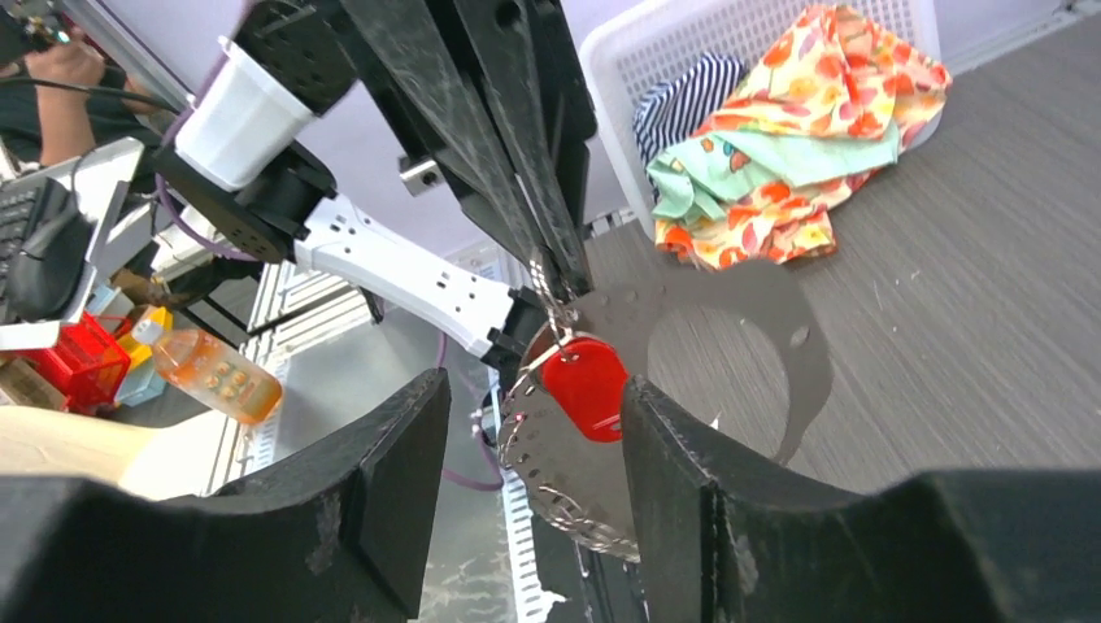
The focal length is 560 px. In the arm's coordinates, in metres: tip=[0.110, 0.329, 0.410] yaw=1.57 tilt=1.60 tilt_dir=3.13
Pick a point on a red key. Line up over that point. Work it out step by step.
Red key: at (586, 373)
Going straight down, the gripper lands at: (553, 414)
Offset right in the picture ≈ 0.013 m
Offset up in the picture ≈ 0.005 m
Picture right, in the arm's axes = (cos(yaw), sin(yaw)) = (cos(1.57), sin(1.57)) = (0.001, 1.000)
Picture up, in the arm's axes = (-sin(yaw), cos(yaw)) = (-1.000, 0.001)
Move = offset right × picture right + offset up × picture up = 0.013 × (0.001, 1.000) + 0.005 × (-1.000, 0.001) = (-0.005, 0.013) m
Target = tip + move = (0.110, 0.329) + (-0.005, 0.013) = (0.105, 0.342) m
Length of the move = √((-0.005)² + 0.013²) = 0.014 m
Lined up before the move (within 0.02 m)? 0.014 < 0.02, so yes
